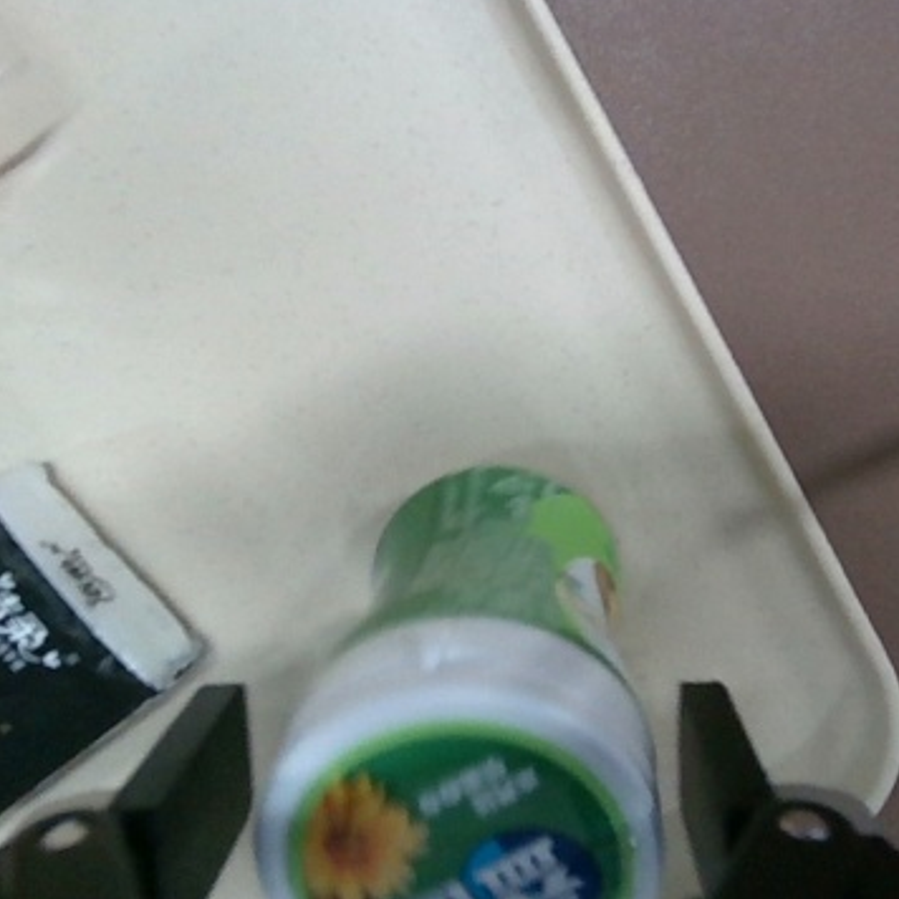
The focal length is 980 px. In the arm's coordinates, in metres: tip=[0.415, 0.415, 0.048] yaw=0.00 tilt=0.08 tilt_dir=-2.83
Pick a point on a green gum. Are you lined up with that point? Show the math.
Green gum: pixel (468, 741)
Spot straight below the gripper: (470, 712)
Offset right in the picture ~ 0.004 m
Offset up in the picture ~ 0.013 m (as if seen from straight overhead; perspective puts the point's pixel below the landing spot)
Picture right, in the arm's axes = (cos(yaw), sin(yaw)) = (cos(0.00), sin(0.00)) = (1.000, 0.000)
Picture up, in the arm's axes = (-sin(yaw), cos(yaw)) = (0.000, 1.000)
Move = offset right * picture right + offset up * picture up = 0.004 * (1.000, 0.000) + 0.013 * (0.000, 1.000) = (0.004, 0.013) m
New position = tip + move = (0.415, 0.415) + (0.004, 0.013) = (0.419, 0.428) m
Distance to move = sqrt(0.004**2 + 0.013**2) = 0.014 m
Lined up (within 0.02 m)? 0.014 < 0.02, so yes
